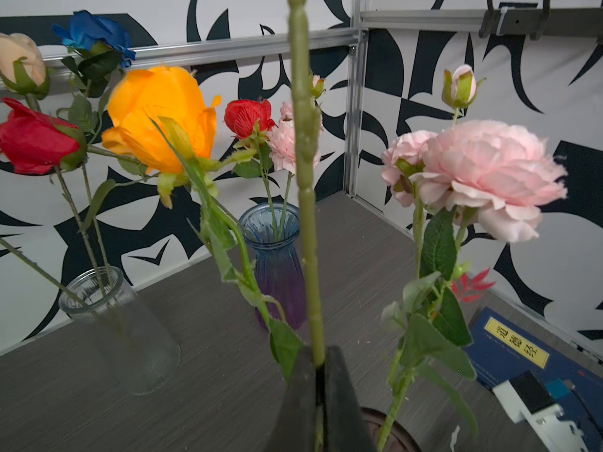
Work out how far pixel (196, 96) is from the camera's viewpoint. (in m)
approximately 0.166 metres

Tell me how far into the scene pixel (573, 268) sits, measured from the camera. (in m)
approximately 0.454 metres

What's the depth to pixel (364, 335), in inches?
approximately 19.2 inches

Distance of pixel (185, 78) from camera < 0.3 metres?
yes

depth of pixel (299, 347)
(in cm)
approximately 15.4 centimetres

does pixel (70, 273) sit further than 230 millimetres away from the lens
yes

